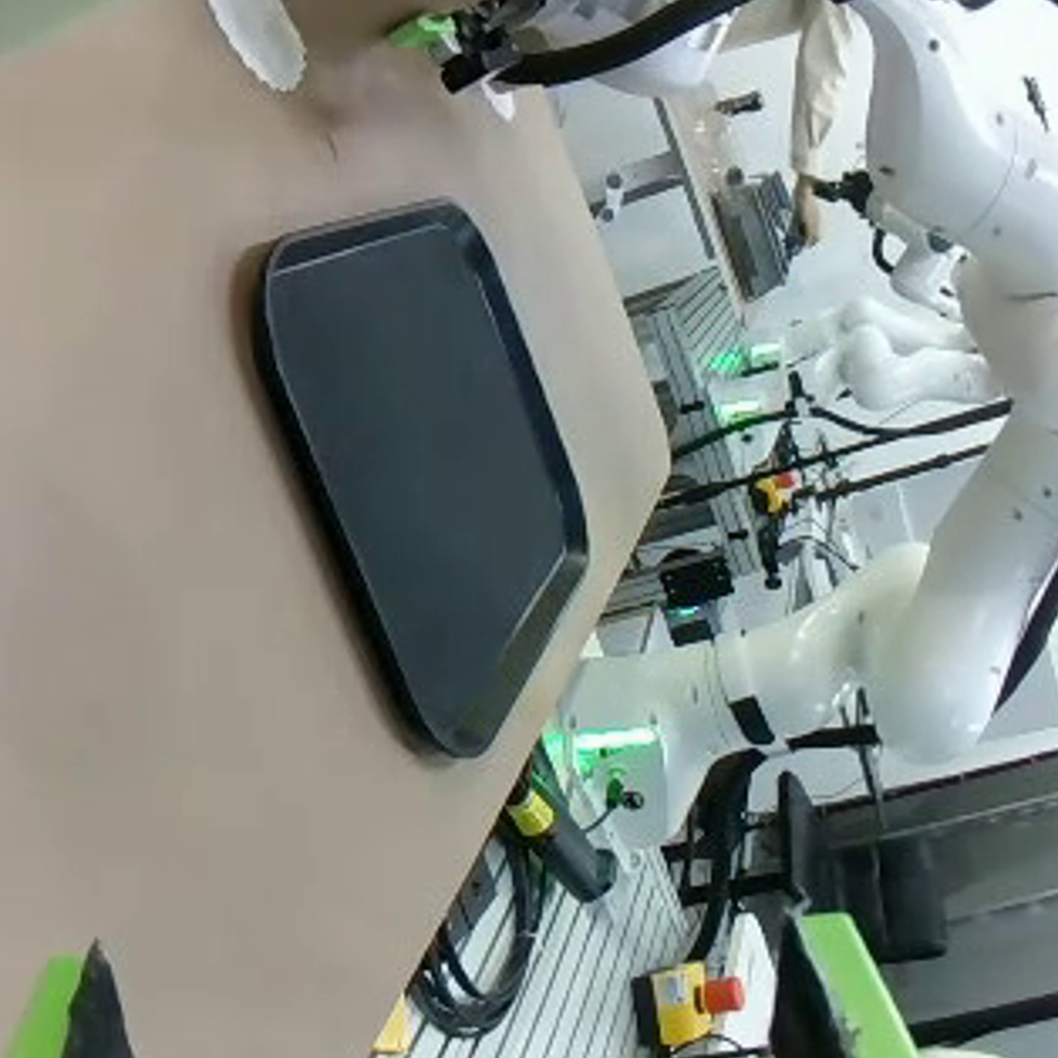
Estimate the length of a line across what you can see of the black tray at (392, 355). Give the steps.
Physical span ≈ 28.6 cm
Edges: (343, 223), (518, 690)
Span in the image = √((518 − 343)² + (690 − 223)²) = 499 px
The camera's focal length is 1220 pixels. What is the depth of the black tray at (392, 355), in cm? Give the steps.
Depth = focal length × physical span / span in the image = 1220 × 28.6 / 499 = 69.9 cm
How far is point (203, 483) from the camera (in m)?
0.47
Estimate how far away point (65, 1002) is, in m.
0.12
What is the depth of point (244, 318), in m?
0.54
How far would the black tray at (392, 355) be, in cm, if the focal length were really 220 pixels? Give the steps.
Depth = focal length × physical span / span in the image = 220 × 28.6 / 499 = 12.6 cm
